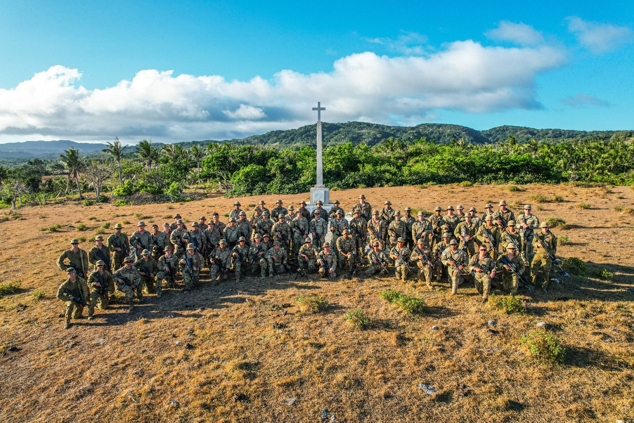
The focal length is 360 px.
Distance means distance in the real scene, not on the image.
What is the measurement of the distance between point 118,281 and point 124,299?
0.51 meters

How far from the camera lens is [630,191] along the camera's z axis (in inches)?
908

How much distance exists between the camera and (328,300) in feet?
28.8

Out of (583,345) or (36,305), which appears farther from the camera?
(36,305)

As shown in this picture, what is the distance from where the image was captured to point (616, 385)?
5555 millimetres

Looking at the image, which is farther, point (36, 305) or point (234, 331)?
point (36, 305)

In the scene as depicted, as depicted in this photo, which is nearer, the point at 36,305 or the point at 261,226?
the point at 36,305

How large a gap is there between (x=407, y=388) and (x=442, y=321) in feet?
7.67

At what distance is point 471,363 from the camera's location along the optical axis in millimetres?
6199

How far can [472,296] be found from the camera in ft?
28.6

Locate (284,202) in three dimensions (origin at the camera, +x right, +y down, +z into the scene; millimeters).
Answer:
(-2248, -623, 25547)

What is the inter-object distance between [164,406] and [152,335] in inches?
91.7

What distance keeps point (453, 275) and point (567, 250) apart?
6181 mm

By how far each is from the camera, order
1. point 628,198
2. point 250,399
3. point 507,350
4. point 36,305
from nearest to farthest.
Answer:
point 250,399 → point 507,350 → point 36,305 → point 628,198

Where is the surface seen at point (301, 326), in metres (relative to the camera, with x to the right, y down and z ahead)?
(-0.32, 2.39, 7.58)

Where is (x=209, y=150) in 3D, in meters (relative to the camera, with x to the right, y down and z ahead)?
(-17.30, -9.80, 58.56)

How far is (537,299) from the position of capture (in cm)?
842

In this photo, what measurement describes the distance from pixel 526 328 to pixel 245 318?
227 inches

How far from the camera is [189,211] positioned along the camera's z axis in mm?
24000

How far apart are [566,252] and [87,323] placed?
1401 centimetres

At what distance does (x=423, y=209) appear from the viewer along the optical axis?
810 inches

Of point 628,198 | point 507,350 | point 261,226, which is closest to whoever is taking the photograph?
point 507,350

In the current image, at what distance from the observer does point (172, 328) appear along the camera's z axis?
7.59 meters
